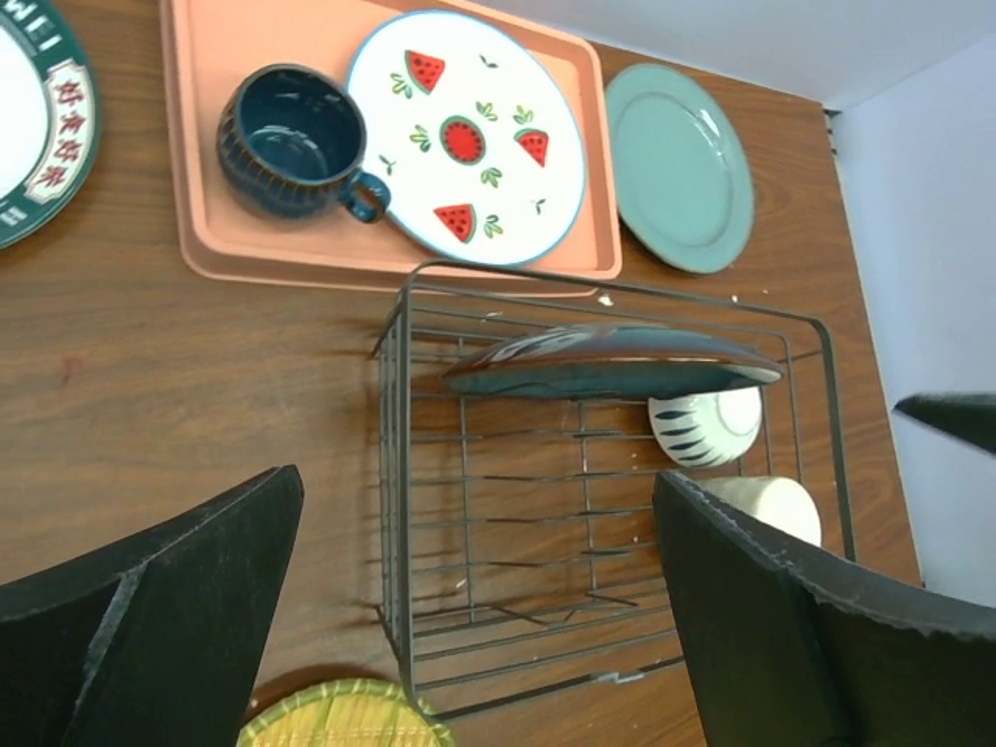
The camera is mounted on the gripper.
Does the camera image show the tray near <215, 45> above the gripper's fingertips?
yep
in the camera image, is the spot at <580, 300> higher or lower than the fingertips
higher
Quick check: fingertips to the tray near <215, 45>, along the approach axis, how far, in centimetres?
about 34.0 cm
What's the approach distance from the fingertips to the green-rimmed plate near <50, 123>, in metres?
about 0.253 m
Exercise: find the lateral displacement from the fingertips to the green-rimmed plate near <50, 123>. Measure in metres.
left: 0.248 m
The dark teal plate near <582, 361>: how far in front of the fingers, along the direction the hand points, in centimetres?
about 11.9 cm
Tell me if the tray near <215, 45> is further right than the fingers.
nope
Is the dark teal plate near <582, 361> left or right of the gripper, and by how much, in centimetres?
right: 4.5 cm
